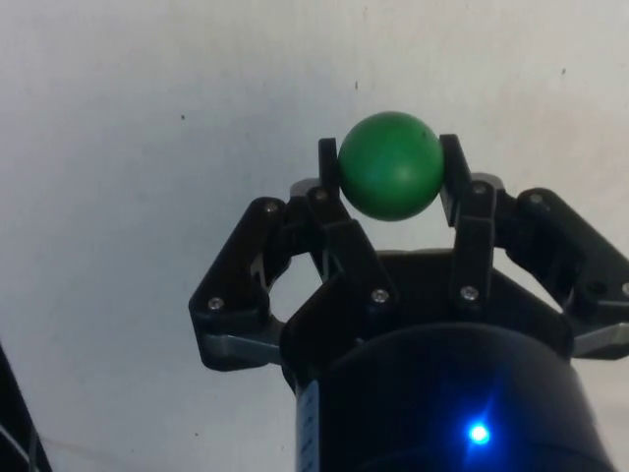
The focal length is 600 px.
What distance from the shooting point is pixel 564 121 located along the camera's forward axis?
15.18 inches

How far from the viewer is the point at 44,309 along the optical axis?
493 millimetres

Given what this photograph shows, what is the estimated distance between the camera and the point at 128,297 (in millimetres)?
483

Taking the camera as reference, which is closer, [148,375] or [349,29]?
[349,29]

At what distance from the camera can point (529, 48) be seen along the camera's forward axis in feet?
1.180

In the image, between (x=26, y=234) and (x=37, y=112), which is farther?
(x=26, y=234)

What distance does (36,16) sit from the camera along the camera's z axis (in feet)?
1.170

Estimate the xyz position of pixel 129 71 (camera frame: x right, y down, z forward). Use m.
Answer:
(-0.116, -0.109, 0.375)

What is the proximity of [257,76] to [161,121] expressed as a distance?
72mm

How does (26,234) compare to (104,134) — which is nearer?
(104,134)

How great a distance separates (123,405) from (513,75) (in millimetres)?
437

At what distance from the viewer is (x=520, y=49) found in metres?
0.360

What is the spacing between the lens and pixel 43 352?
522 millimetres

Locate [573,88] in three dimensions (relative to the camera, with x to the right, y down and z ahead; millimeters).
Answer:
(159, -97, 373)

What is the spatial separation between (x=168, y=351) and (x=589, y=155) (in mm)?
363

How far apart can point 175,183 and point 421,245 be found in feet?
0.602

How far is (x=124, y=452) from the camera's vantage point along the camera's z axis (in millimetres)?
601
